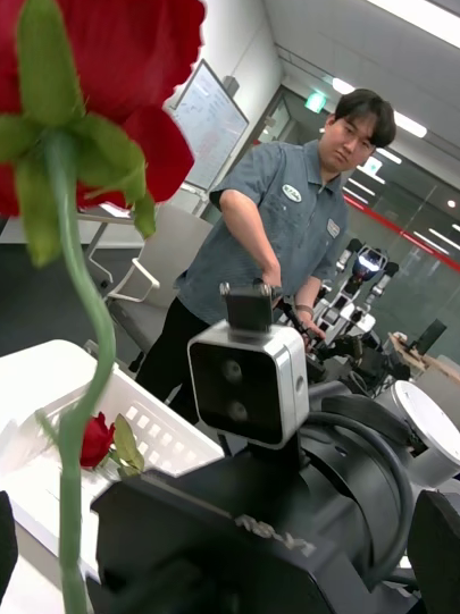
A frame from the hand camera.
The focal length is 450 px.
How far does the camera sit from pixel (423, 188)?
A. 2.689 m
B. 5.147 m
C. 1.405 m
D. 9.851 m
B
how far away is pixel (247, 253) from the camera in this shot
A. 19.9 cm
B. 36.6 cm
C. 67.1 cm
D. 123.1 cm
D
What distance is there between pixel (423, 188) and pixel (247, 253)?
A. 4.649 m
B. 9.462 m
A
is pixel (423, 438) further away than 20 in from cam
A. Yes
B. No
B
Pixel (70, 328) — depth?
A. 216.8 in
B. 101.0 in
B
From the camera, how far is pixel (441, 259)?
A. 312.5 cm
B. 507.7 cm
B
